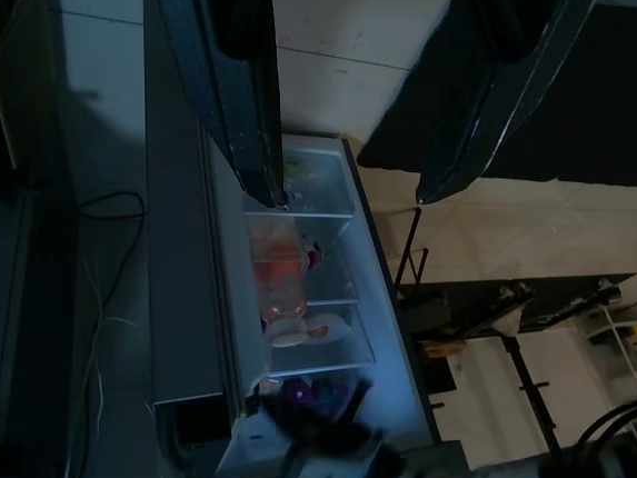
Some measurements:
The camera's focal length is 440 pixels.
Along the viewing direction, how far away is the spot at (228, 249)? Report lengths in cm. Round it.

approx. 39 cm

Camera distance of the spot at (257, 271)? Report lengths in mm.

approx. 465 mm

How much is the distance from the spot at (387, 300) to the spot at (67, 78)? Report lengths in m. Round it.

approx. 0.90 m

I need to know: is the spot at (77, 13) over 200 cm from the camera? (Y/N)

N

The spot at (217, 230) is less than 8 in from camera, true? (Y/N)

N

